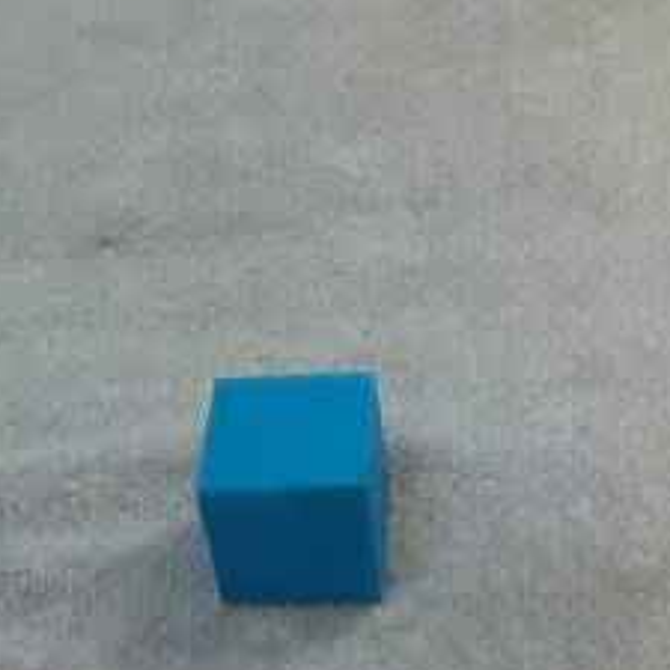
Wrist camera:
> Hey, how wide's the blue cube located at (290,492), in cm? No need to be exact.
4
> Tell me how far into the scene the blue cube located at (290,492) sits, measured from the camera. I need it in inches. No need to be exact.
16
